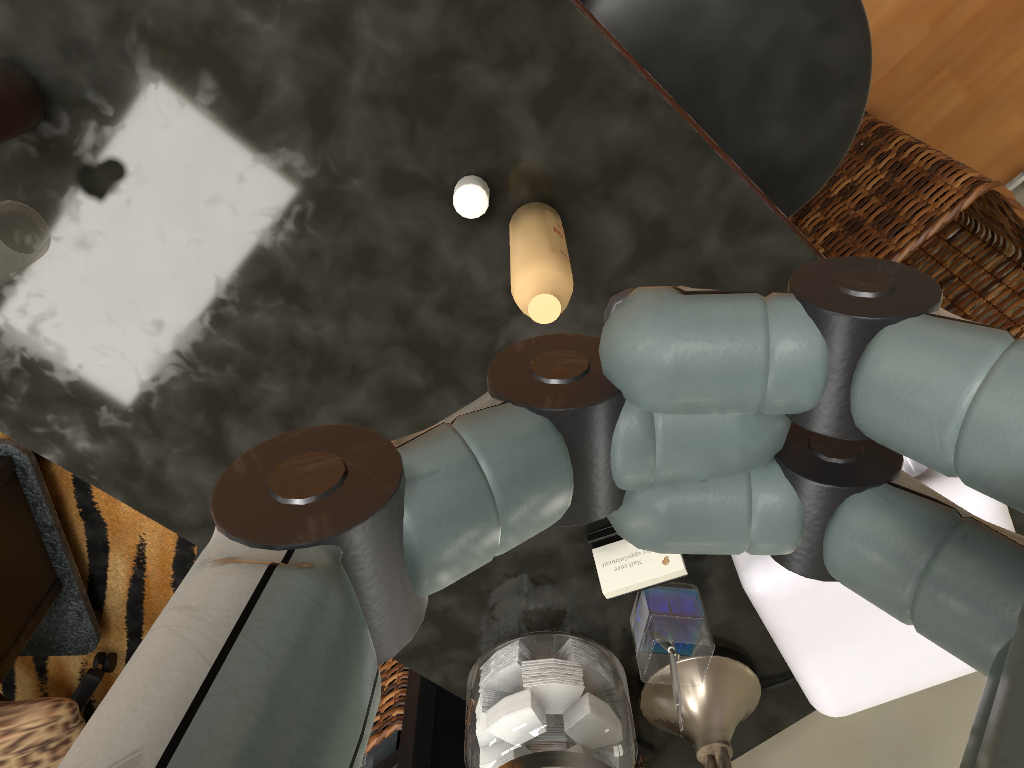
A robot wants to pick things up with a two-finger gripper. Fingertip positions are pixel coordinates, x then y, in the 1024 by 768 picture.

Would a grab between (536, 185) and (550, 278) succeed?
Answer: No

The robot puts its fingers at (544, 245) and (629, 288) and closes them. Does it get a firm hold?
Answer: No

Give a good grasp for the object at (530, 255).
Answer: [[481, 296], [602, 268]]

